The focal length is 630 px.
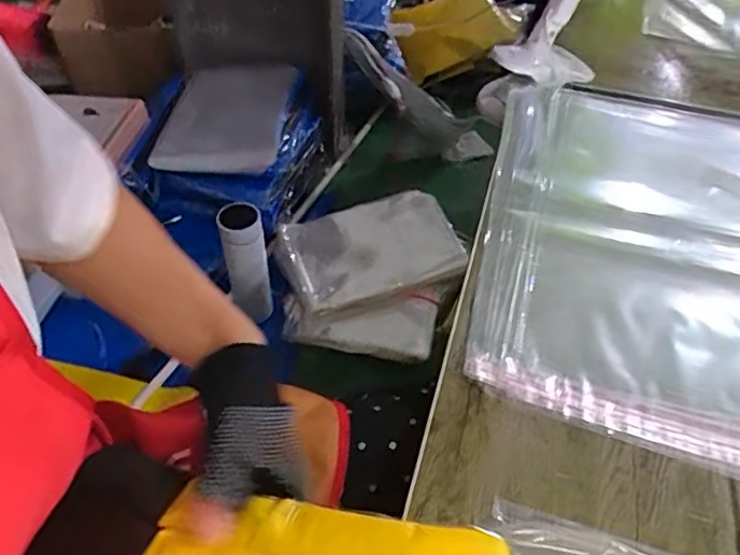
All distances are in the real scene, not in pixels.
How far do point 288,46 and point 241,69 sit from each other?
0.105 metres

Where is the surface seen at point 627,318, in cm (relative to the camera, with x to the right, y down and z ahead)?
(22.3, 3.6, 54.4)

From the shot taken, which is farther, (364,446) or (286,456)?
(364,446)

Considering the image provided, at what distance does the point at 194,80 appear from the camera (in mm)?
1250

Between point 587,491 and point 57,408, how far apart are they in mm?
338

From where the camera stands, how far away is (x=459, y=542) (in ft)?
1.046

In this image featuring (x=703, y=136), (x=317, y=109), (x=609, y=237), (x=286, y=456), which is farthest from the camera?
(x=317, y=109)

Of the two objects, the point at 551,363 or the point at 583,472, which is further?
the point at 551,363

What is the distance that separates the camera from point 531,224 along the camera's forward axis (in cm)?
62.2

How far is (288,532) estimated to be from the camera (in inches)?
12.89

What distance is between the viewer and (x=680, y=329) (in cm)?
53.6

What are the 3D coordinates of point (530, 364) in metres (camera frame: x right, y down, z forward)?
(0.129, 0.069, 0.504)

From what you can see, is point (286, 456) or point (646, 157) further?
point (646, 157)

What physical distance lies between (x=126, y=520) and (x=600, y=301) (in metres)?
0.418

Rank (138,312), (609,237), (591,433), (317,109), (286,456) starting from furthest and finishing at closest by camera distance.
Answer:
(317,109) > (609,237) > (591,433) > (138,312) > (286,456)

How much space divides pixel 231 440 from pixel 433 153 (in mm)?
1151

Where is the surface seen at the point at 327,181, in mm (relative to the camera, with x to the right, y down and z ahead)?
(-97, -220, 1434)

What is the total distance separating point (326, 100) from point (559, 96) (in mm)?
612

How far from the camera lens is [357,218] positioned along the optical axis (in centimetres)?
129.9

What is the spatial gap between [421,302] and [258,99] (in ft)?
1.662

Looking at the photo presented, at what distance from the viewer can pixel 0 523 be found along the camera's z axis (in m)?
0.279

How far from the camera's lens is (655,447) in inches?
18.22

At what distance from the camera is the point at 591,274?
23.23 inches
